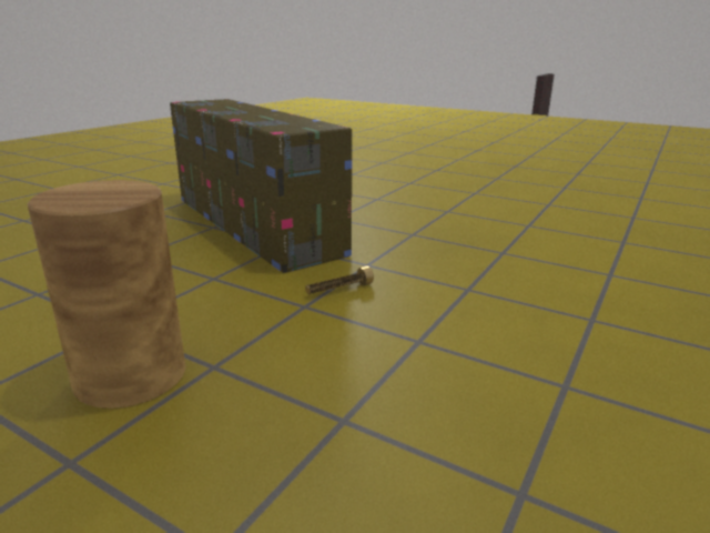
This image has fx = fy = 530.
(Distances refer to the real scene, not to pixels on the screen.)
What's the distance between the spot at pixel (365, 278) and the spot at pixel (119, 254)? 13.3 cm
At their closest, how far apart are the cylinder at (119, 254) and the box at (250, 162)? 8.5 cm
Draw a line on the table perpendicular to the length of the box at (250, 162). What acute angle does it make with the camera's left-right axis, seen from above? 35 degrees
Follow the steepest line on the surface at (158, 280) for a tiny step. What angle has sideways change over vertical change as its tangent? 0 degrees
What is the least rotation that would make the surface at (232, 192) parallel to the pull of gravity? 0 degrees
